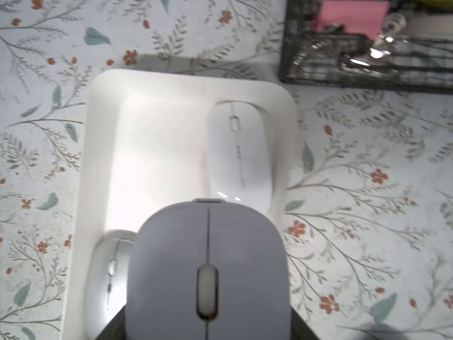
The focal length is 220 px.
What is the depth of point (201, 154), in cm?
22.5
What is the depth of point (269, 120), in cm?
20.7
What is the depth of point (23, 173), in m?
0.250
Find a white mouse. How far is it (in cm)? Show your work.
Pixel: (239, 164)
Edges: (207, 161), (268, 156)
Apparent size = √((268 − 207)² + (161 − 156)²) = 61 px
True size ≈ 5.5 cm
Depth = focal length × true size ÷ apparent size = 220 × 5.5 ÷ 61 = 19.8 cm
